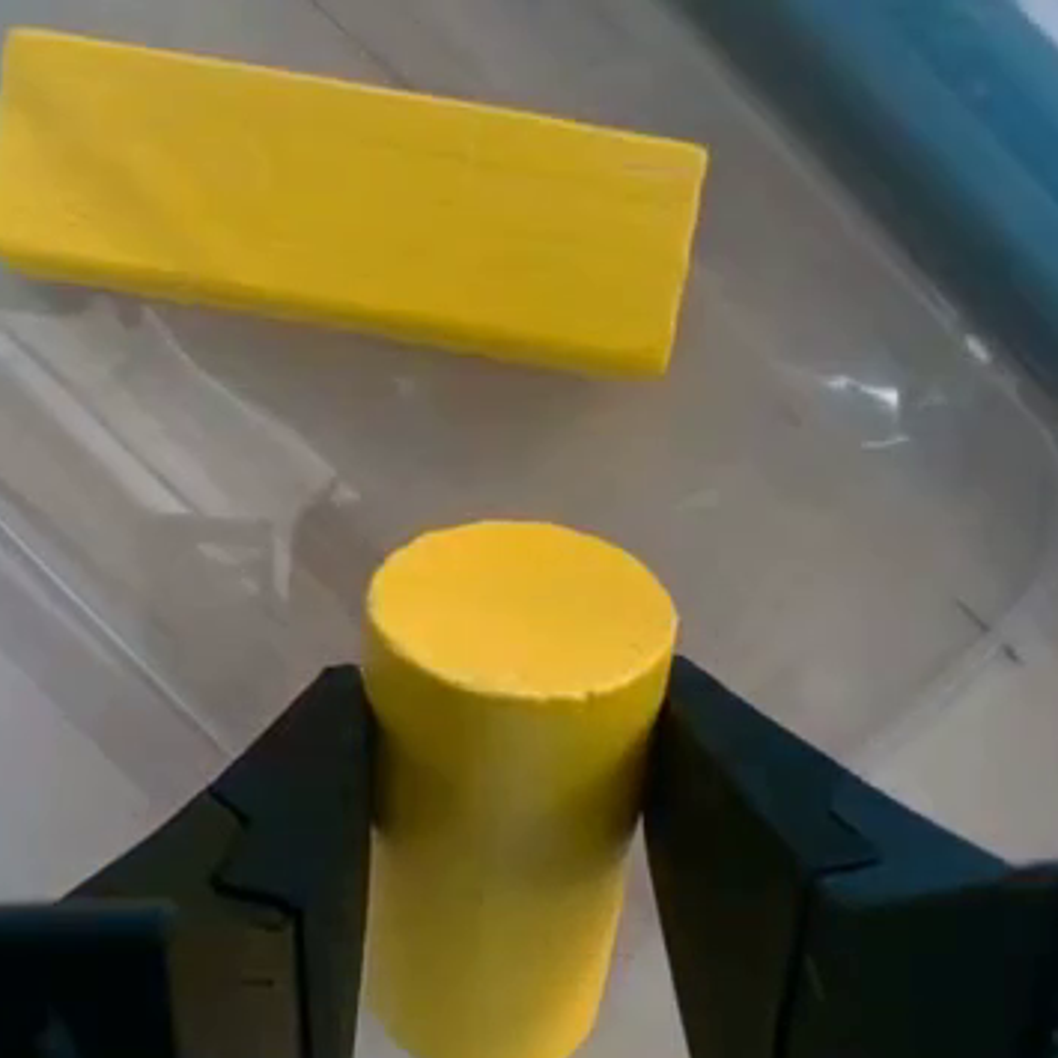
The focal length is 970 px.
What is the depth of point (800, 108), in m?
0.139
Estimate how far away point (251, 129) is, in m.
0.120
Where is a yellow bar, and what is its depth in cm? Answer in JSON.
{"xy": [338, 204], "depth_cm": 12.0}
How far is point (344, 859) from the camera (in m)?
0.074
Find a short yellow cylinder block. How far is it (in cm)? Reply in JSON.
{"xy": [520, 645], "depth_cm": 8.6}
